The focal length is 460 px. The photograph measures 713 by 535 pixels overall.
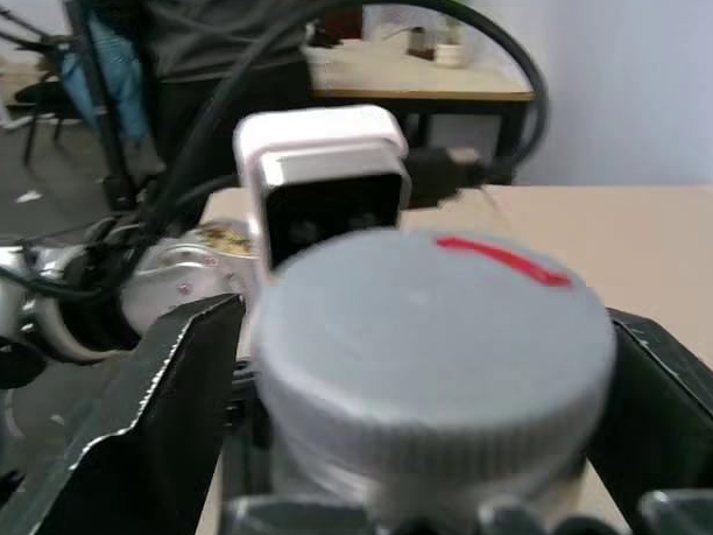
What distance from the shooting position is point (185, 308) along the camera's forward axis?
3.18 inches

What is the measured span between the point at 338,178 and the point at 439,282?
0.057 meters

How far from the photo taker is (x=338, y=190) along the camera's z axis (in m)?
0.127

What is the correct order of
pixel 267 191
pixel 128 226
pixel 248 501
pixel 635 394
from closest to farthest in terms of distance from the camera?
pixel 248 501
pixel 635 394
pixel 267 191
pixel 128 226

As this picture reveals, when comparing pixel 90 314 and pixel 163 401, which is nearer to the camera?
pixel 163 401

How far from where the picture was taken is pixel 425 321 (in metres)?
0.069

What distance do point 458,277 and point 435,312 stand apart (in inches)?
0.41

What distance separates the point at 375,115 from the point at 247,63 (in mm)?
70

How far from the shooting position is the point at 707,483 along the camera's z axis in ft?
0.196

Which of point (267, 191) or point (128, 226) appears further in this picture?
point (128, 226)

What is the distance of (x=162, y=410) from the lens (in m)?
0.061

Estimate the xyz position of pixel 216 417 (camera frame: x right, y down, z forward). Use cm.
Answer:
(-2.4, 2.6, 7.9)

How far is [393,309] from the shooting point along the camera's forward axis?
0.071 m

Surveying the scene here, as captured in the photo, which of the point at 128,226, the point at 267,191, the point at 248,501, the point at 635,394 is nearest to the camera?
the point at 248,501

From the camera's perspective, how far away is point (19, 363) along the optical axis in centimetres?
24.8

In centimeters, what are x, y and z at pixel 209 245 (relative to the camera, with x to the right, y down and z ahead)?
(-7.3, -1.1, 22.8)

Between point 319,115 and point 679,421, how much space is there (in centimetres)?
11.3

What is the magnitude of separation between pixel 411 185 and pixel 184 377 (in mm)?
97

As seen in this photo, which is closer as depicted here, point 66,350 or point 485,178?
point 485,178

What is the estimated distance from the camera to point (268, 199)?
123 mm

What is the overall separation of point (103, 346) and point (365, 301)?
0.231m

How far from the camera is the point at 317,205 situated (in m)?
0.129

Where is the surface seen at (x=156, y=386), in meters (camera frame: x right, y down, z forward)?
(-0.027, 0.016, 0.062)
